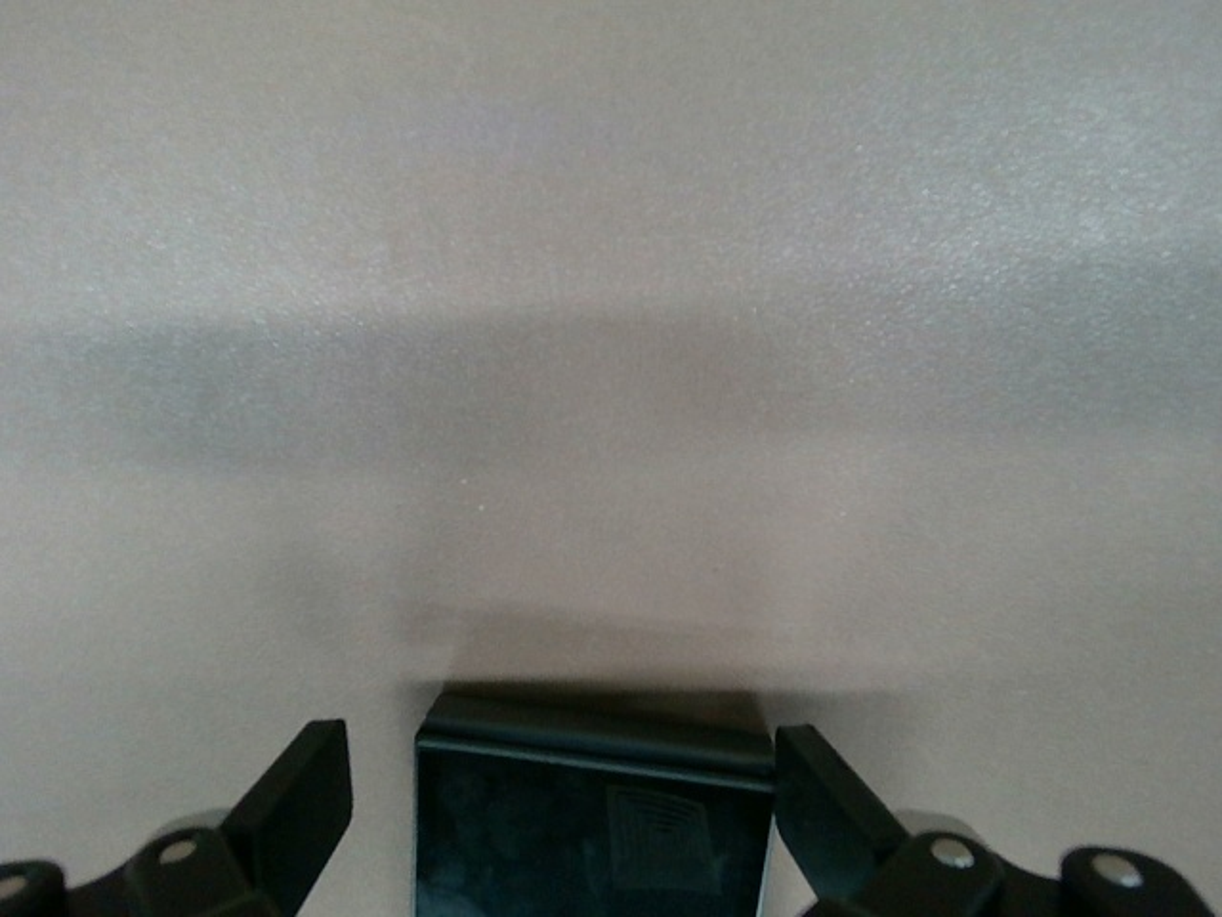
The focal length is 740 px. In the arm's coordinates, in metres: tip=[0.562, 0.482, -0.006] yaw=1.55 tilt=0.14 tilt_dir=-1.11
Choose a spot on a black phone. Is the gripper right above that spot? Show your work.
Black phone: pixel (596, 803)
Going straight down, the gripper lands at: (567, 730)
Error right in the image ≈ 0.010 m
Error up in the image ≈ -0.002 m
Image right, in the arm's axes = (cos(yaw), sin(yaw)) = (cos(1.55), sin(1.55)) = (0.021, 1.000)
Image up, in the arm's axes = (-sin(yaw), cos(yaw)) = (-1.000, 0.021)
Move = error right · image right + error up · image up = 0.010 · (0.021, 1.000) + (-0.002) · (-1.000, 0.021) = (0.002, 0.010) m
Target = tip + move = (0.562, 0.482) + (0.002, 0.010) = (0.564, 0.492) m
Distance to move = √(0.002² + 0.010²) = 0.010 m
Lined up (within 0.02 m)? 0.010 < 0.02, so yes
